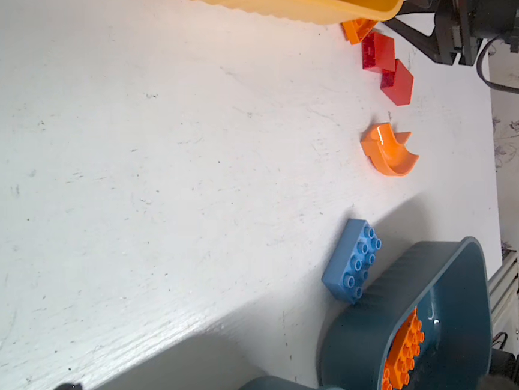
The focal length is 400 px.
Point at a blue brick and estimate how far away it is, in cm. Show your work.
Position in the image: (352, 269)
Edges: (336, 298), (370, 224)
Span in the image = sqrt((370 - 336)**2 + (298 - 224)**2) = 81 px
Physical span ~ 6.7 cm
Depth = focal length * physical span / span in the image = 400 * 6.7 / 81 = 33.1 cm
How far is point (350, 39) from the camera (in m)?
0.37
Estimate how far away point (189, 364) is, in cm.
25.3
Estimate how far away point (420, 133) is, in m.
0.49
